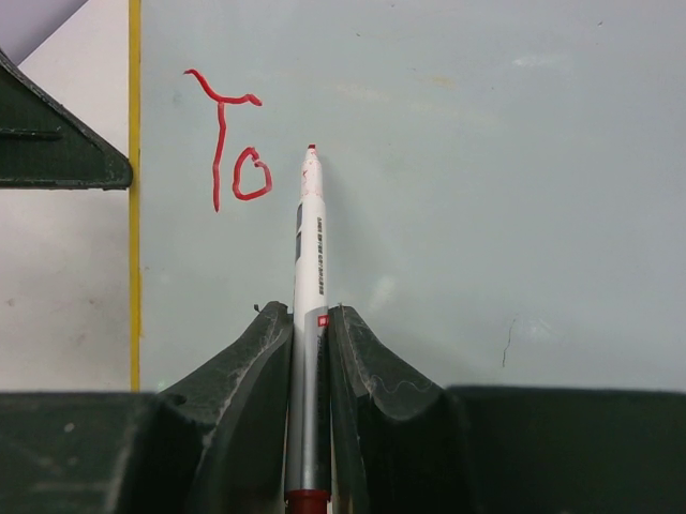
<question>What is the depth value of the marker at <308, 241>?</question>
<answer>Maybe 0.147 meters.</answer>
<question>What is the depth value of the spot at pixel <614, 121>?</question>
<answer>Maybe 0.156 meters.</answer>
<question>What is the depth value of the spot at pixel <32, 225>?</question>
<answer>Maybe 0.404 meters.</answer>
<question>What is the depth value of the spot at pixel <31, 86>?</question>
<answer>Maybe 0.195 meters.</answer>
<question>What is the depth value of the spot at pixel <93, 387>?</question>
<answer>Maybe 0.327 meters.</answer>
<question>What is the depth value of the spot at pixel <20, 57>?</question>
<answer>Maybe 0.548 meters.</answer>
